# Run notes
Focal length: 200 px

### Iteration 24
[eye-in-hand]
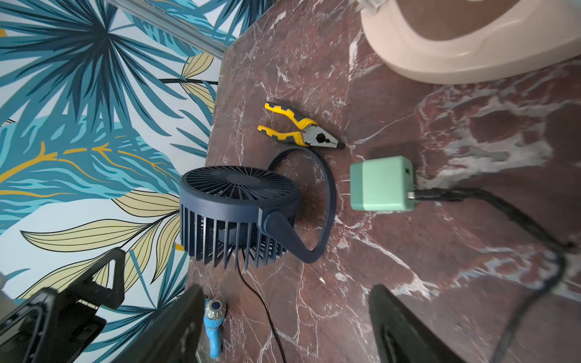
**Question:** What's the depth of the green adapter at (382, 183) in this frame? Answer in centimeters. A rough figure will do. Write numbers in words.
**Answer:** seventeen centimetres

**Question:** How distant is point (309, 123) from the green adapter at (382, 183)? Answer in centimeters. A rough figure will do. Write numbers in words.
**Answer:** twelve centimetres

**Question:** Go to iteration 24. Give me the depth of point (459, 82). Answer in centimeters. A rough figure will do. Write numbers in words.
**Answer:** fifteen centimetres


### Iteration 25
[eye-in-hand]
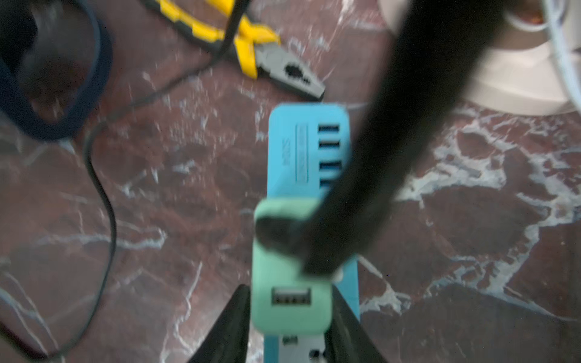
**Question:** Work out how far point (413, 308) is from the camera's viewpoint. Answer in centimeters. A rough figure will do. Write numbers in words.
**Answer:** thirteen centimetres


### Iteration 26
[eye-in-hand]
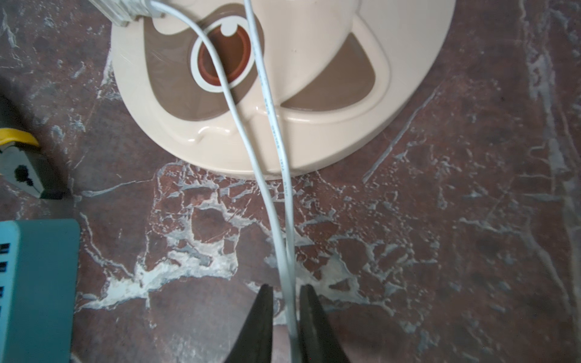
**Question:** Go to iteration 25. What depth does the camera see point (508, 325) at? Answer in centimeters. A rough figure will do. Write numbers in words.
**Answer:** thirteen centimetres


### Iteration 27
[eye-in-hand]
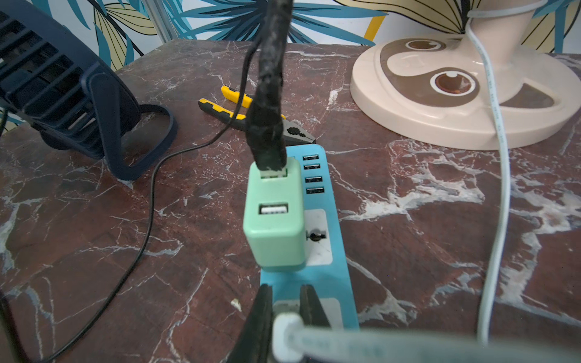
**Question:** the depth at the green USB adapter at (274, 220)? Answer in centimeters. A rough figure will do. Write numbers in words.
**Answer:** nine centimetres


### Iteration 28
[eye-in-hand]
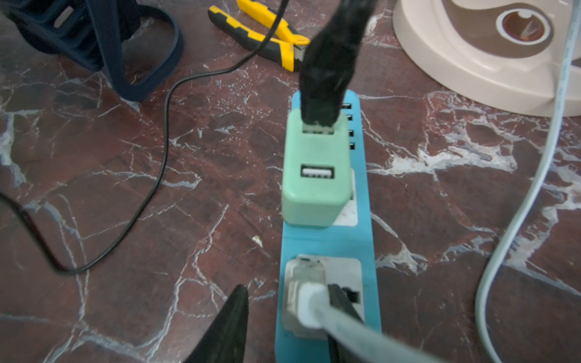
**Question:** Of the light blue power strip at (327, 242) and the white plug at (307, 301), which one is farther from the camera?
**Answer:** the light blue power strip

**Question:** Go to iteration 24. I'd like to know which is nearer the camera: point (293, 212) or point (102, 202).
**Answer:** point (293, 212)

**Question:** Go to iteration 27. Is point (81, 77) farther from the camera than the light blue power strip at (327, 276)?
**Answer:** yes


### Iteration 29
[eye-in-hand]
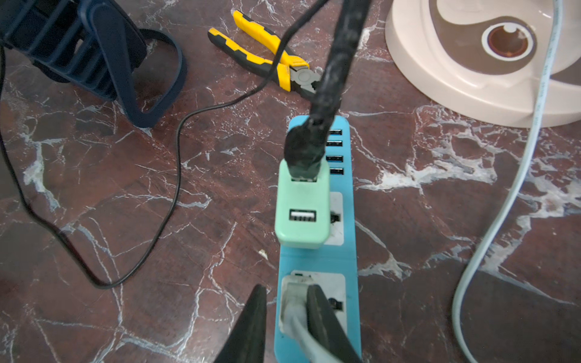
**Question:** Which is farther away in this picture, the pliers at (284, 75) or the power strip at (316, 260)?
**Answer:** the pliers

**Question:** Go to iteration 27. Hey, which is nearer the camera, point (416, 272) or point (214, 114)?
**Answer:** point (416, 272)

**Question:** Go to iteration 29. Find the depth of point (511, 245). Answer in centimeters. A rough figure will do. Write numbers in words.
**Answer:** fifteen centimetres

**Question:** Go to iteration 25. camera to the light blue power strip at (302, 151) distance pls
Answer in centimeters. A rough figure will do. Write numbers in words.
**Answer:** twelve centimetres

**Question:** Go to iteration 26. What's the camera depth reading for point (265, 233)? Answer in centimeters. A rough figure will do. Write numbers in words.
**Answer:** twelve centimetres

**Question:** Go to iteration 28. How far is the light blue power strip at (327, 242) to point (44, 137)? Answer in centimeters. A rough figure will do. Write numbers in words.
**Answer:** twenty-six centimetres

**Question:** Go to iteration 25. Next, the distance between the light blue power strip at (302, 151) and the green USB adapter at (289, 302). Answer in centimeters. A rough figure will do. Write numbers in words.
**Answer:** eight centimetres

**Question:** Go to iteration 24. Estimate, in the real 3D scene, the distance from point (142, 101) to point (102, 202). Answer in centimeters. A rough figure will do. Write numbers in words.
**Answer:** twenty-six centimetres

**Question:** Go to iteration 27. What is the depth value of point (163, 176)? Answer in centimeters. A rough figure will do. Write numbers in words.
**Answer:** twenty-two centimetres

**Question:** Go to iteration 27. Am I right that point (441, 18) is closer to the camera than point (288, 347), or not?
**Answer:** no

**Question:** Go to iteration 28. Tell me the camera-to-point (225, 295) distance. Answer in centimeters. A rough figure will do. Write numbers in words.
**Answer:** thirteen centimetres

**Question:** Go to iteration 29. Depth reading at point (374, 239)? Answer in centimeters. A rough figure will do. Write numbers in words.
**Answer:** sixteen centimetres

